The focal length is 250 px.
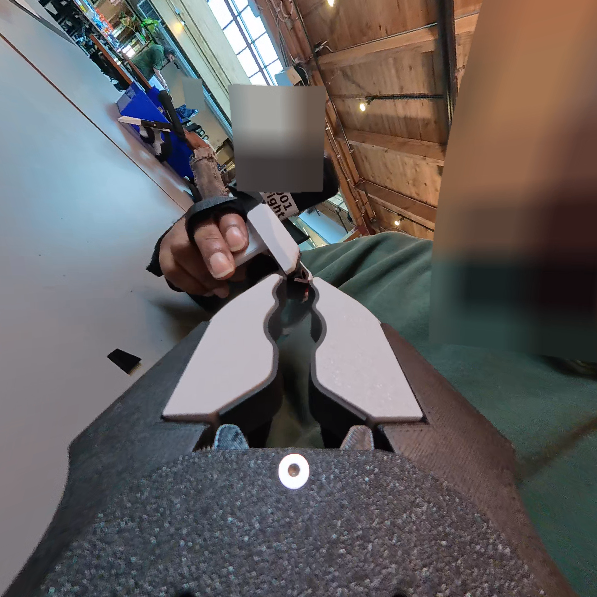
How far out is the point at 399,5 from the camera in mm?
2675

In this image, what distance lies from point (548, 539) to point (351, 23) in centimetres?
501.0

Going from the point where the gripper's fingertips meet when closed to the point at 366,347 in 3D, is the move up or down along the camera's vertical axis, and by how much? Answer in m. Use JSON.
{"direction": "down", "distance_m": 0.026}

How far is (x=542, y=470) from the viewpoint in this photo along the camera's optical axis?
0.176m

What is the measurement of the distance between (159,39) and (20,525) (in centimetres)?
725.0

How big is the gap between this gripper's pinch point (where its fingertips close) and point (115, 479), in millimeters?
110

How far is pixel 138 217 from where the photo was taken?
1.156 feet

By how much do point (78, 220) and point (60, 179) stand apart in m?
0.065

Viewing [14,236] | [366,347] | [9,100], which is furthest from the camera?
[9,100]

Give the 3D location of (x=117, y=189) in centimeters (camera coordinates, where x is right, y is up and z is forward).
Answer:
(-25.8, 15.5, 35.6)

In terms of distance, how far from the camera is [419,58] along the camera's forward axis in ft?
9.499

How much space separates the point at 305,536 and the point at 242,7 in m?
7.413

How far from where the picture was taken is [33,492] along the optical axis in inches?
3.66

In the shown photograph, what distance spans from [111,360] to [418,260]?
1.168 ft

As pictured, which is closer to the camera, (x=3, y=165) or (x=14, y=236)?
(x=14, y=236)

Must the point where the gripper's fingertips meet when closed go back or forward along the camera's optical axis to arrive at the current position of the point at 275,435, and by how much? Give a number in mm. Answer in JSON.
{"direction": "forward", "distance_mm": 93}

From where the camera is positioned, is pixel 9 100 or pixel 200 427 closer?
pixel 200 427

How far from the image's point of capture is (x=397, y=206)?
16.349 feet

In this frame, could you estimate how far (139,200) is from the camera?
1.337ft

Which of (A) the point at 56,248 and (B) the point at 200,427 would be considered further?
(A) the point at 56,248

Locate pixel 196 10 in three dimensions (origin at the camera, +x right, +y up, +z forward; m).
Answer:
(-1.934, 5.483, 4.772)

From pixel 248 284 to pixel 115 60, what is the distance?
10.040ft

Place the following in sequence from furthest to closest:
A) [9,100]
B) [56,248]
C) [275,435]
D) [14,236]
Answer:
[9,100], [275,435], [56,248], [14,236]

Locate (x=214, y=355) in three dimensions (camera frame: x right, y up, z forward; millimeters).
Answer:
(-27, -18, 79)

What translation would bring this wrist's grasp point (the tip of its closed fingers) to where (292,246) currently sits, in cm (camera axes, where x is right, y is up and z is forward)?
(-0.2, 2.1, 0.5)

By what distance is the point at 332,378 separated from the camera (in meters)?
0.072

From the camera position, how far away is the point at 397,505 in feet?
0.147
